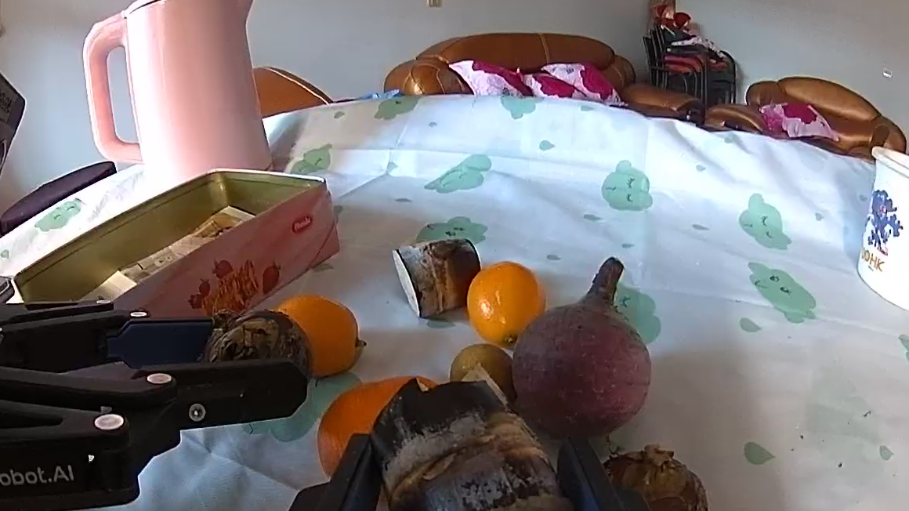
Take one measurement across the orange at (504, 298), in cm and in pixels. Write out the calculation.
Physical size ≈ 3.6 cm
Edges: (475, 330), (531, 270)
Size in the image = √((531 − 475)² + (330 − 270)²) = 82 px
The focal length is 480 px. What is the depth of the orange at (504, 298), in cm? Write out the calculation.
Distance = focal length × physical size / size in the image = 480 × 3.6 / 82 = 21.1 cm
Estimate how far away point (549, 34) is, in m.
2.922
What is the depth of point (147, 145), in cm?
37.9
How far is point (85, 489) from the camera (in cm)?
7.1
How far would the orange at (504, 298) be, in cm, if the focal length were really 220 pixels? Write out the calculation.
Distance = focal length × physical size / size in the image = 220 × 3.6 / 82 = 9.7 cm
